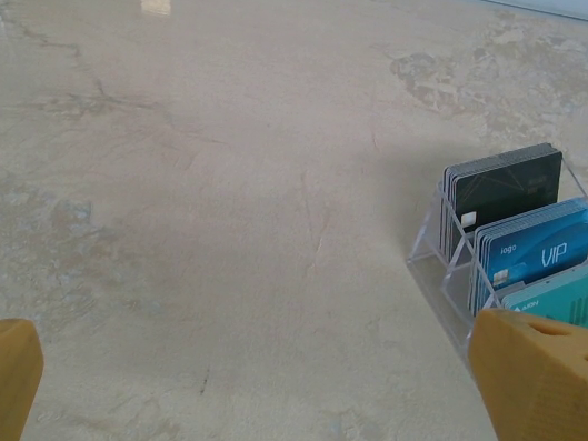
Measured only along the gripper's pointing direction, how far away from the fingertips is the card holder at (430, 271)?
0.163 meters or so.
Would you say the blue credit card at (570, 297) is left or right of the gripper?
I'd say right.
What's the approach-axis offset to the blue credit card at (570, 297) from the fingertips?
Roughly 0.123 meters.
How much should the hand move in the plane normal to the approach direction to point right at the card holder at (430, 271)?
Move 0.121 meters right and 0.113 meters down.
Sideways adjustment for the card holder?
0.121 meters right or so.
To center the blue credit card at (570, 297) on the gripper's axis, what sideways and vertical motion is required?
Move 0.185 meters right and 0.100 meters down.
